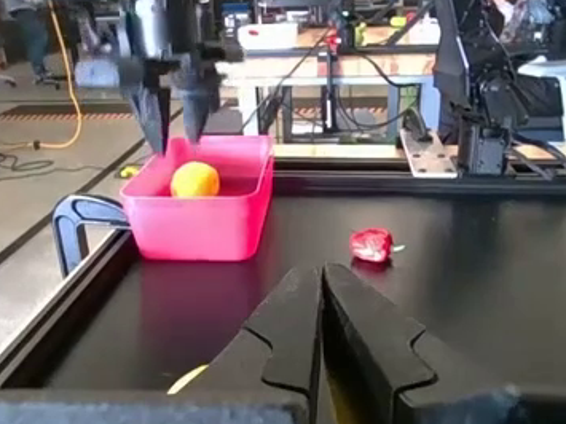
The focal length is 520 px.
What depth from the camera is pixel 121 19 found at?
457 millimetres

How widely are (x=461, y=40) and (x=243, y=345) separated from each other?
1.740 ft

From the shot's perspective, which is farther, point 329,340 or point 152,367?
point 152,367

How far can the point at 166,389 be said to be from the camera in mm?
334

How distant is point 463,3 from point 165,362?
1.429 feet

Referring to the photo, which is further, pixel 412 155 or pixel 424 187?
pixel 412 155

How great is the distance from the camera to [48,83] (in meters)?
5.320

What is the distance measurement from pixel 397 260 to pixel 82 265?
0.916 feet

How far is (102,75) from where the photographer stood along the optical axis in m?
0.421

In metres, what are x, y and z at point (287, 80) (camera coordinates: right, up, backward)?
(0.014, 0.410, -1.602)

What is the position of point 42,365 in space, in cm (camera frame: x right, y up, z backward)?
(-16.6, -10.6, -35.4)

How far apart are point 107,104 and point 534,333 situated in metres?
4.762

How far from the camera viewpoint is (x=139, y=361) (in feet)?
1.184

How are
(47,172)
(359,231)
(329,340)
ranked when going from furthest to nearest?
(47,172) → (359,231) → (329,340)

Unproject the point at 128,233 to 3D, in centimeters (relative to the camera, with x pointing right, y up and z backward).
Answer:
(-15.0, -2.1, -49.9)

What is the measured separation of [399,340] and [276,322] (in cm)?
1.8

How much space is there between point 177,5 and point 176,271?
0.238 m

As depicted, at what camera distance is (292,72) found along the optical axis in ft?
5.231

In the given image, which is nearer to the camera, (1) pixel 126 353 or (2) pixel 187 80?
(1) pixel 126 353

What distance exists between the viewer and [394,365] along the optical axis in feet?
0.212

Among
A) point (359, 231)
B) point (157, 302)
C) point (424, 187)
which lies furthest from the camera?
point (424, 187)

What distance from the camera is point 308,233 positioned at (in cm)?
52.4

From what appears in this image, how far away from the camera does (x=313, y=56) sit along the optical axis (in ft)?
5.235
